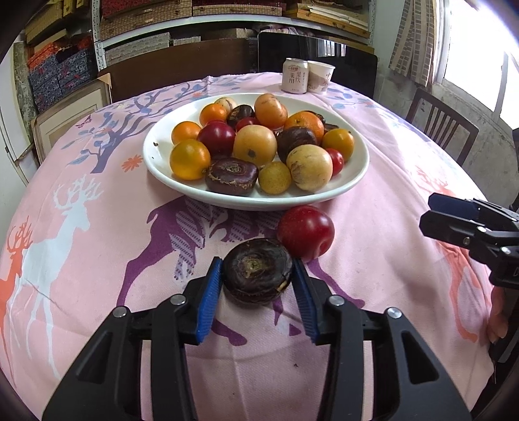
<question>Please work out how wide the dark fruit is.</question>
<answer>40 millimeters</answer>
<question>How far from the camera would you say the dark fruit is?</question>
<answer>106 millimeters</answer>
